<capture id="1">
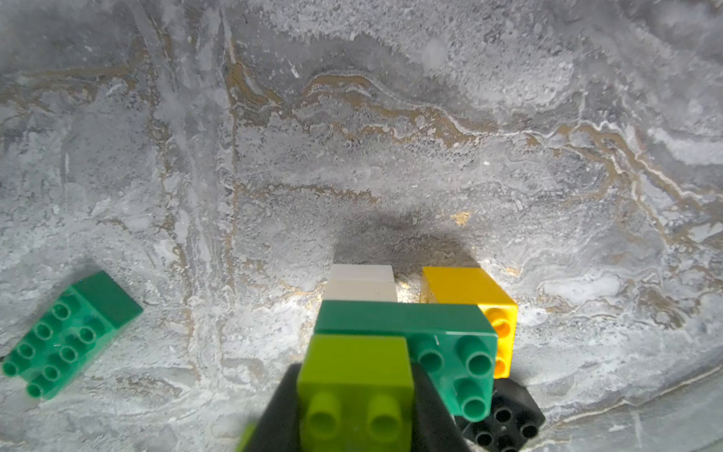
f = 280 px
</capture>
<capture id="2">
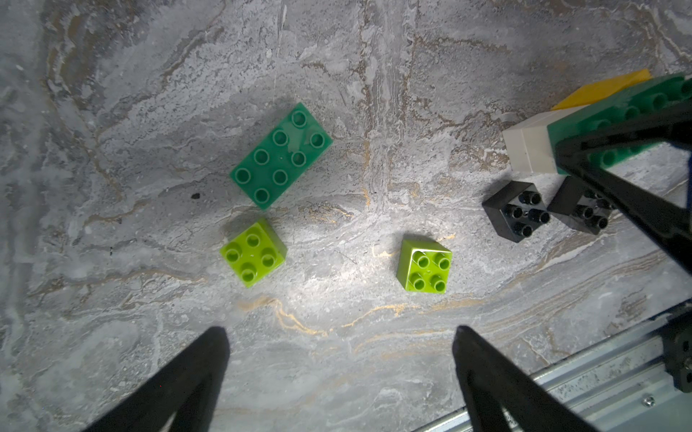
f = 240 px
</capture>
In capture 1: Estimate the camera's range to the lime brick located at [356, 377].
roughly 0.074 meters
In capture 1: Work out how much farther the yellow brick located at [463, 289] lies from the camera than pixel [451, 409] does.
roughly 0.026 meters
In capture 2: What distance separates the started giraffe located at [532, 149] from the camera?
roughly 0.169 meters
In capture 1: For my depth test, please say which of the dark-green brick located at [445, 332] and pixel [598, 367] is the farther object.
pixel [598, 367]
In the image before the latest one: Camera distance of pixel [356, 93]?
roughly 0.120 meters
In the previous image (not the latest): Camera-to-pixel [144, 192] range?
roughly 0.135 meters
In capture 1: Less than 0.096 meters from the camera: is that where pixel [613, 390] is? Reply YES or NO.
NO
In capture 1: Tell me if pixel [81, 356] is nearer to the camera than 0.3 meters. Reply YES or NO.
YES
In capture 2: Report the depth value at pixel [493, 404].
roughly 0.080 meters
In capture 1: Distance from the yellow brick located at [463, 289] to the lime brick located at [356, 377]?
roughly 0.064 meters
